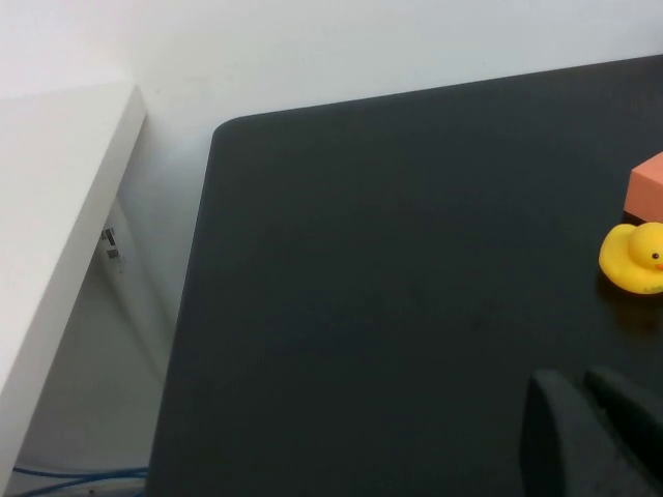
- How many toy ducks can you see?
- One
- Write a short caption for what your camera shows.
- Rubber duck on a dark tabletop
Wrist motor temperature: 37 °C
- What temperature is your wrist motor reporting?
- 37 °C
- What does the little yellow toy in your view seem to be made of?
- It seems to be made of rubber or soft plastic.
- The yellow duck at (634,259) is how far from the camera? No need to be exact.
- about 0.42 meters
